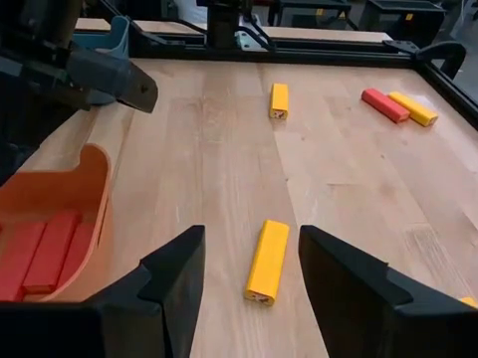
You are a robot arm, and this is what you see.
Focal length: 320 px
Question: Work out whether the yellow block or the bench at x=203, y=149 is the more distant one.
Answer: the bench

Question: How about the yellow block, does it exceed 1 centimeter across? Yes or no?
Answer: yes

